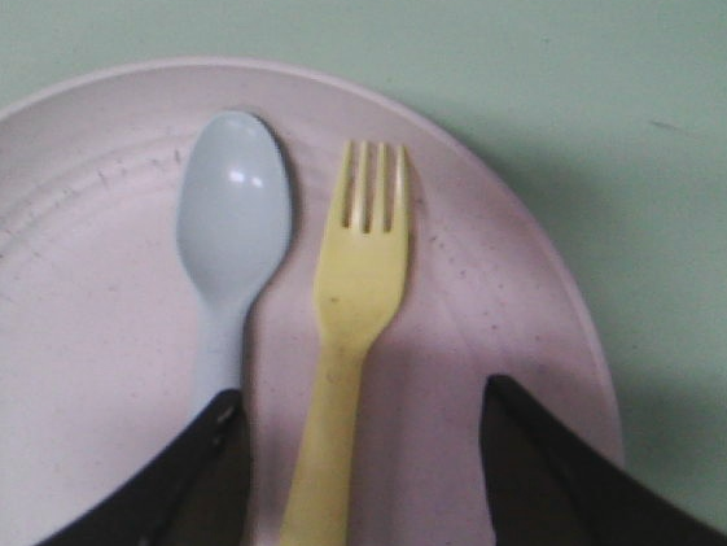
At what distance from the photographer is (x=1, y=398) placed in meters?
0.17

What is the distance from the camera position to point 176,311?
0.580 feet

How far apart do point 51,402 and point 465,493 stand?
0.11 m

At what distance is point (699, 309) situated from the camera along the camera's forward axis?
185mm

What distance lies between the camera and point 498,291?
0.18 meters

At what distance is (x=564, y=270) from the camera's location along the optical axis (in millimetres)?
161

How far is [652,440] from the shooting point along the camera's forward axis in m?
0.18

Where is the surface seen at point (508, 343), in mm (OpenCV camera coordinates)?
(40, 19, 177)

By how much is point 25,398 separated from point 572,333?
144 mm

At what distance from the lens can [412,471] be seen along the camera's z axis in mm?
173

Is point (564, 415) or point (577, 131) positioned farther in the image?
point (577, 131)

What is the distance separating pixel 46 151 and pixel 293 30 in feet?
0.27

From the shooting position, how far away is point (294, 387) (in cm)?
17.6

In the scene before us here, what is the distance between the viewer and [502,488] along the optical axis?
10.2 cm

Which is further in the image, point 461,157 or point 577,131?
point 577,131

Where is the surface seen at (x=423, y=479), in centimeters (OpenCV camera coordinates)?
(1.6, 5.5, 17.2)

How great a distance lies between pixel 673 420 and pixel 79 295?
0.17 meters

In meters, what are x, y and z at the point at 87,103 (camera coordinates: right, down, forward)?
(-0.077, -0.047, 0.177)

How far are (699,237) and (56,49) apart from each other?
0.652 feet

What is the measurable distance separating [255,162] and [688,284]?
0.425ft
